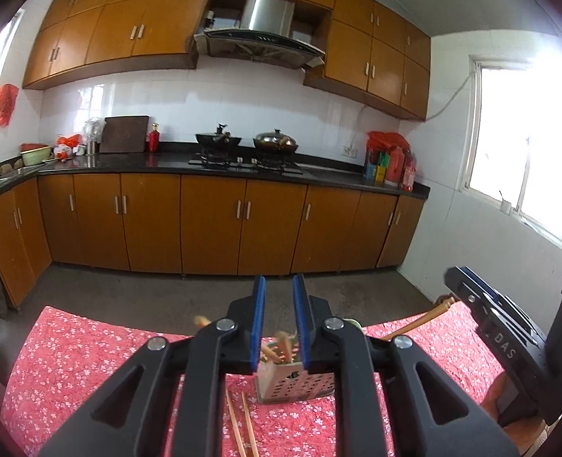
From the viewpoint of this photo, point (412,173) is 1.64 metres away.
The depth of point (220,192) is 1.24 metres.
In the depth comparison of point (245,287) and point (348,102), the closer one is point (245,287).
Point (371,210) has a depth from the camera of 1.58 metres.
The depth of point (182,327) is 1.05 metres.
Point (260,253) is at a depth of 1.48 metres.
